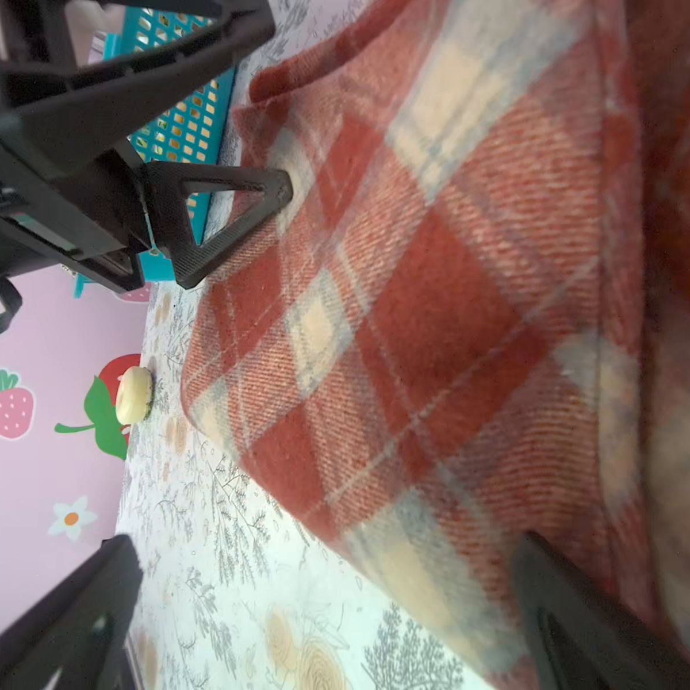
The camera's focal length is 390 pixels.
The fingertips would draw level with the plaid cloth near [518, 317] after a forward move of 2.4cm.
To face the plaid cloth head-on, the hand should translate 4.8cm to the right and 4.9cm up.
